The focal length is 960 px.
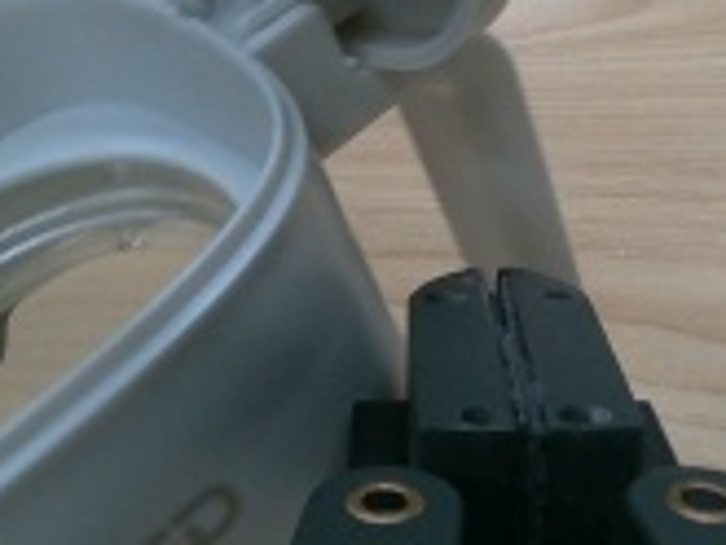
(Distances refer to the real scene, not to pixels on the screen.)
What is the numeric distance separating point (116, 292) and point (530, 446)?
0.577ft

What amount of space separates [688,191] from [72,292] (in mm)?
151

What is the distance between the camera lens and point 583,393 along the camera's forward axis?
0.08 m

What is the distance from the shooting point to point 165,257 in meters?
0.24

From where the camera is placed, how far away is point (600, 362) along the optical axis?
0.294ft

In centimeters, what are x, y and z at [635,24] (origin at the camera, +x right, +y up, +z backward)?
(7.2, 6.5, -24.9)

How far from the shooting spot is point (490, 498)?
81 mm

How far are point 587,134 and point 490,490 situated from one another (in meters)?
0.16

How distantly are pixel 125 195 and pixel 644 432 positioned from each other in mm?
89

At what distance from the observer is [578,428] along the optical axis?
7.9 cm

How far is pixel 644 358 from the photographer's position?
179mm

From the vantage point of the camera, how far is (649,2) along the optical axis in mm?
254

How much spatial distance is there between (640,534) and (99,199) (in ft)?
0.33

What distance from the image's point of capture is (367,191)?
23.6cm

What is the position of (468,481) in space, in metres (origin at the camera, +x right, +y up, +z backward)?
(0.009, -0.018, -0.081)

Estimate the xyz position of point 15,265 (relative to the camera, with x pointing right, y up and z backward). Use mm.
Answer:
(-53, 1, -148)

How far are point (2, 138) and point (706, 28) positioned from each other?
0.17m

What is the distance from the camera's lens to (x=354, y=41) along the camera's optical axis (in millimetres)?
105
